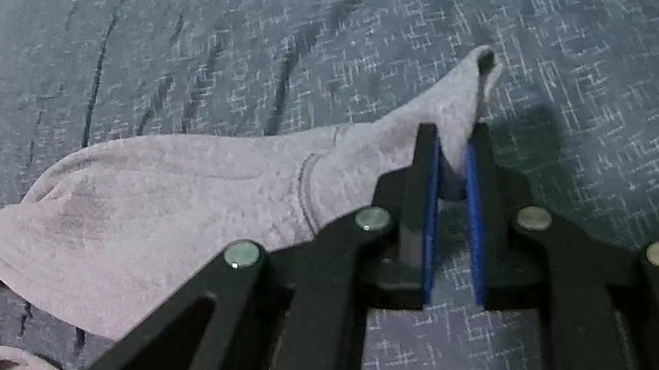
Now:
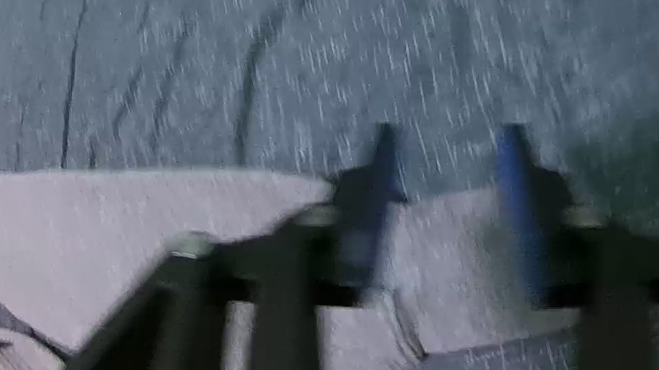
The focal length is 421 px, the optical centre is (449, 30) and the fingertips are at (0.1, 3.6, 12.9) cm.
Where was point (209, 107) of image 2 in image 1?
[240, 112]
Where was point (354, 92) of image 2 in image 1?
[383, 103]
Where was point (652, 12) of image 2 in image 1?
out of view
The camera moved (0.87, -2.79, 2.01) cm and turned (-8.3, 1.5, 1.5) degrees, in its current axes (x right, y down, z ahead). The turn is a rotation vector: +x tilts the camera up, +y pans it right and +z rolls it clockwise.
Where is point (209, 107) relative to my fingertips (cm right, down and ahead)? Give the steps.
Same point in image 1: (240, 112)
Lens distortion: significant, but it mostly cancels in the depth
Corrected for the turn = (240, 112) rotated by (8.3, -1.5, -1.5) degrees = (232, 56)
Disparity in y = 56 - 107 = -51 px
Pixels from centre = 56 - 30 = 26 px
Depth = (focal length · move down - pixels from centre · move ahead) / disparity = (421 · (-2.79) - 26 · 2.01) / (-51) = (-1174.59 - 52.26) / (-51) = -1226.85 / (-51) = 24.1 cm
Right of the camera ≈ -15.8 cm
Down from the camera ≈ 5.0 cm
From the fingertips = (right, down, depth) - fingertips = (-15.8, 5.0, 24.1) - (0.1, 3.6, 12.9) = (-15.9, 1.4, 11.2) cm
Would the fingertips close on that exact spot? no
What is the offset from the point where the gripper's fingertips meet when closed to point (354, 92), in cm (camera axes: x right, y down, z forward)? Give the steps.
Same point in image 1: (383, 103)
Lens distortion: small
Corrected for the turn = (383, 103) rotated by (8.3, -1.5, -1.5) degrees = (374, 43)
Disparity in y = 43 - 92 = -49 px
Pixels from centre = 43 - 30 = 13 px
Depth = (focal length · move down - pixels from centre · move ahead) / disparity = (421 · (-2.79) - 13 · 2.01) / (-49) = (-1174.59 - 26.13) / (-49) = -1200.72 / (-49) = 24.5 cm
Right of the camera ≈ -5.7 cm
Down from the camera ≈ 3.7 cm
From the fingertips = (right, down, depth) - fingertips = (-5.7, 3.7, 24.5) - (0.1, 3.6, 12.9) = (-5.8, 0.1, 11.6) cm
Would the fingertips close on that exact spot? no
